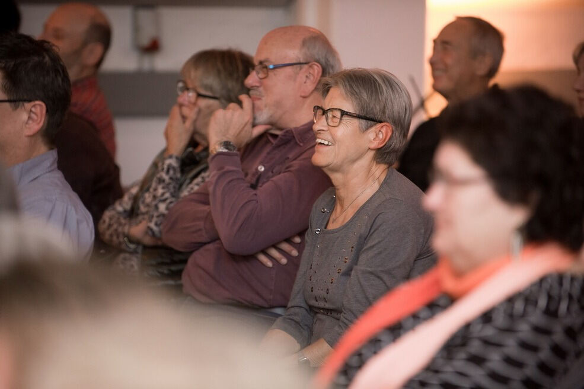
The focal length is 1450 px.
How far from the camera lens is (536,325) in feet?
7.92

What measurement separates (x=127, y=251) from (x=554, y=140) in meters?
4.16

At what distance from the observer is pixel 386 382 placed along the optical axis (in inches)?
98.0

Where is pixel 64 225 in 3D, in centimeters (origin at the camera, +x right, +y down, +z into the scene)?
(-69, 9, 437)

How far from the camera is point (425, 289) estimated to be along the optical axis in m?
2.82

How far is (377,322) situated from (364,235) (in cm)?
136

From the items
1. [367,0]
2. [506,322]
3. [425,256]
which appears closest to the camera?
[506,322]

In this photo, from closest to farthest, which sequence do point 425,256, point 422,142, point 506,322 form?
point 506,322 < point 425,256 < point 422,142

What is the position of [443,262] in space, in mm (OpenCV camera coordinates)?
(284, 127, 2709)

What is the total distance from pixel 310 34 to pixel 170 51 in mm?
4843

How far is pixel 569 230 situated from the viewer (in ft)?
8.21

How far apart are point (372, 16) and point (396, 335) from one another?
5.50m

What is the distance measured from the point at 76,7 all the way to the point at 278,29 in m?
2.67

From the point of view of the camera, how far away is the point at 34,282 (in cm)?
164

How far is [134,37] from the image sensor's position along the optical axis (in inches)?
401

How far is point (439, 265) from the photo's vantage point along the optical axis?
9.12 ft

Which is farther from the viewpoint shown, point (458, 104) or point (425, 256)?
point (425, 256)

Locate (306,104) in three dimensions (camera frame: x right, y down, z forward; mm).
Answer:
(54, -342, 5508)

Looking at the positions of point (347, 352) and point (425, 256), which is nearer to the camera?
point (347, 352)

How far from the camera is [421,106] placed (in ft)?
24.5

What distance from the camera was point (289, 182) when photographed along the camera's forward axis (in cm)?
494

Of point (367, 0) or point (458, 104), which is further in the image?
point (367, 0)

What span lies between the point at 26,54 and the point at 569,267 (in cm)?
259
